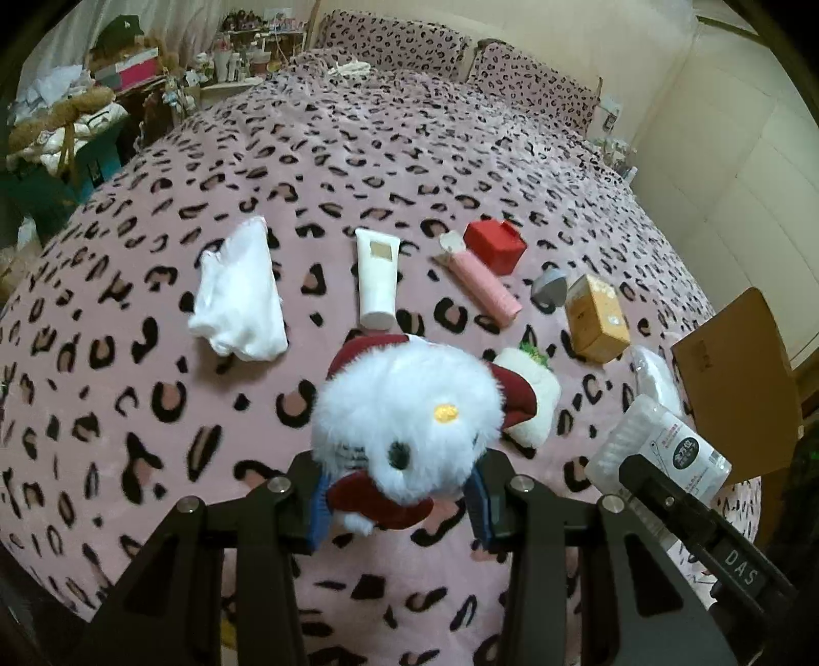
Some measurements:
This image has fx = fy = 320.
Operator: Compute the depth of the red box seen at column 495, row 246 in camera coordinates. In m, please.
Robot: 0.288 meters
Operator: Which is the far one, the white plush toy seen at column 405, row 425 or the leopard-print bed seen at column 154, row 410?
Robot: the leopard-print bed
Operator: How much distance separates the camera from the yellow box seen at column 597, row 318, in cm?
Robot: 25.9 centimeters
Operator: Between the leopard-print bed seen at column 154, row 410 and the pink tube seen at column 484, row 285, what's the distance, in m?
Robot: 0.295 meters
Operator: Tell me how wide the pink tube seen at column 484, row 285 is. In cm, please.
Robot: 3.0 centimeters
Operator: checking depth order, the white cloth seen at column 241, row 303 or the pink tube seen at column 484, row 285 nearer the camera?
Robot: the white cloth
